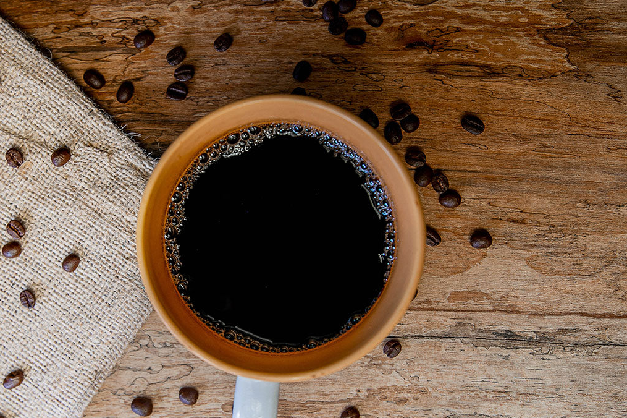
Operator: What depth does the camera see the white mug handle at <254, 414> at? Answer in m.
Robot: It's 0.255 m away.
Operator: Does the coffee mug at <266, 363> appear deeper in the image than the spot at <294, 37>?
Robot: No
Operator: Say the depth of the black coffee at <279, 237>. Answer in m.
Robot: About 0.267 m from the camera.
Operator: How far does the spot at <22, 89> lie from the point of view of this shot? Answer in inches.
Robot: It's roughly 11.6 in from the lens.
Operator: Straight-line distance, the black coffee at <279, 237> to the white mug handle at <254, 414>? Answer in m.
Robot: Around 0.063 m.
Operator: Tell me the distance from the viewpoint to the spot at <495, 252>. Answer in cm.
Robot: That's 30.1 cm.
